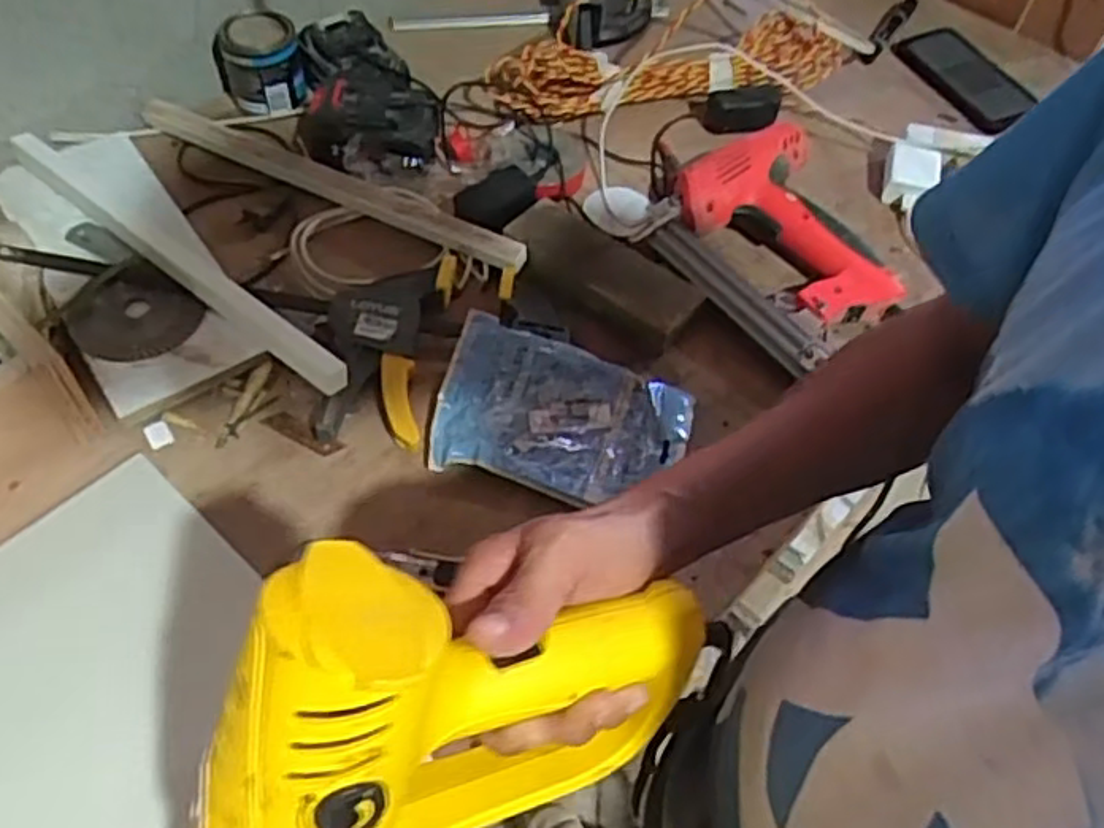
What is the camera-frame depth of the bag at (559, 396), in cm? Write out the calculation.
Edge pixels: (446, 369), (682, 456)
True span across the view ≈ 19.3 cm
Apparent span = sqrt((682 - 446)^2 + (456 - 369)^2) = 252 px
Focal length ≈ 890 px
Distance from the camera = focal length * true span / apparent span = 890 * 19.3 / 252 = 68.2 cm
